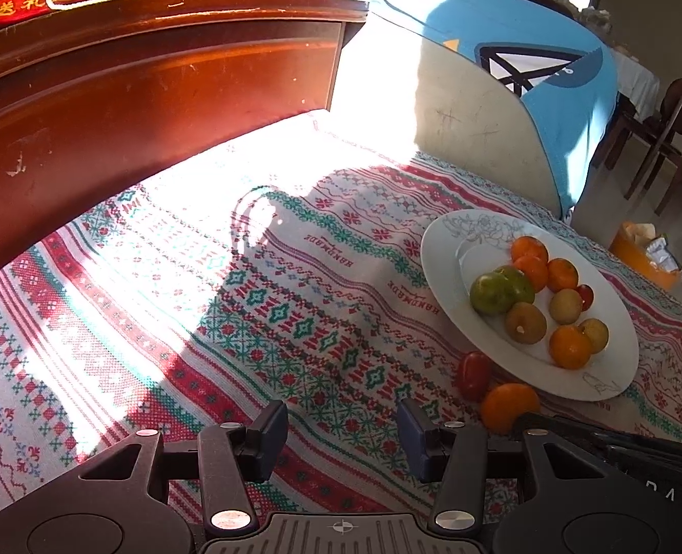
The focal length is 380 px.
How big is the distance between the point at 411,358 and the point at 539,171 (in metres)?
0.291

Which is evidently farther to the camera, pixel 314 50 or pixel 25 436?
pixel 314 50

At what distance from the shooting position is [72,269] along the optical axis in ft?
0.681

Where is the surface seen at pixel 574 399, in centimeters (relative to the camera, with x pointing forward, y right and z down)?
(19.4, 14.3, 7.1)

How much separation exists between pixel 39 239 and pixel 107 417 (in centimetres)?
16.2

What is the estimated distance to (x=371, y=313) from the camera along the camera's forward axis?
0.229m

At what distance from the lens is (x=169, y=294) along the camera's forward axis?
212 mm

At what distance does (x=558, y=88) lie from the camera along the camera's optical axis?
314 millimetres

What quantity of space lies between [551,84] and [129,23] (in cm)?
37.7

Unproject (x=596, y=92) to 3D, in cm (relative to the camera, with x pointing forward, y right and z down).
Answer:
(29.5, 25.8, -19.8)

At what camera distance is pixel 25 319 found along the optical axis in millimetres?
174

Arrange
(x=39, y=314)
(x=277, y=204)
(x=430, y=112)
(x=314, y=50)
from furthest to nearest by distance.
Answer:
(x=430, y=112), (x=314, y=50), (x=277, y=204), (x=39, y=314)

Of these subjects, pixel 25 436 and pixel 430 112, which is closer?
pixel 25 436

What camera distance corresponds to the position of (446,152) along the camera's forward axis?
1.401 feet

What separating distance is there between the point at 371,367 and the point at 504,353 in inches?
3.30

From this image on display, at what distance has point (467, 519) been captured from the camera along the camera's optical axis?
55mm

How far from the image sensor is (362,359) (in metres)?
0.210

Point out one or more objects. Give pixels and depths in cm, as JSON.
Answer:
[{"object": "blue cloth", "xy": [523, 80], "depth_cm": 33.1}, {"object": "orange bin", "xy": [642, 254], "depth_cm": 60.4}]
